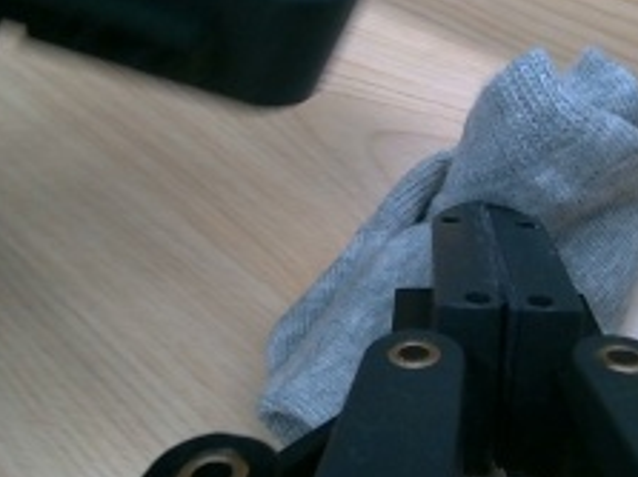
How far from the sock seen at <556, 152> is the surface at <493, 241> in cm?
Answer:
That's roughly 1.6 cm.
Can you tell me which is farther away, the surface at <130, 247> or the sock seen at <556, 152>?
Answer:
The surface at <130, 247> is more distant.
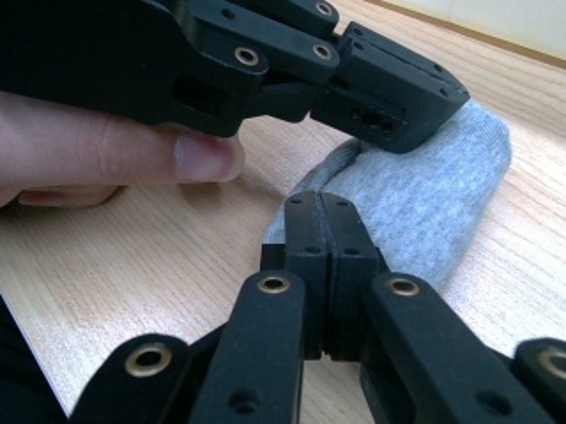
How far from the surface at <197, 333> is the surface at <515, 205> in cm?
Answer:
That's roughly 11.3 cm.
Can you tell me which is farther away, the grey sock seen at <432, 200> or the surface at <515, 205>?
Answer:
The surface at <515, 205> is more distant.
